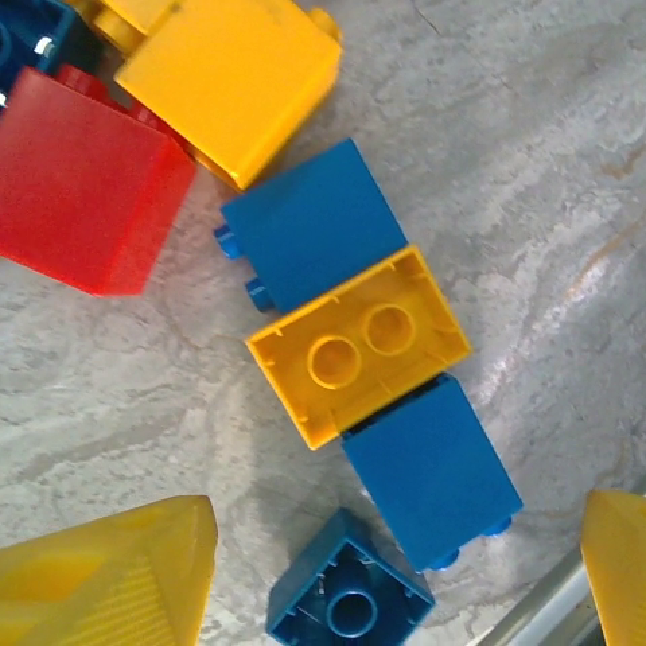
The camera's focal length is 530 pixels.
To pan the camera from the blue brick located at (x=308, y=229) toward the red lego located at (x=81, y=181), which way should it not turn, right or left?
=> right
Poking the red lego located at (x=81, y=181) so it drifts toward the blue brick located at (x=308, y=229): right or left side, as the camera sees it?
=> left
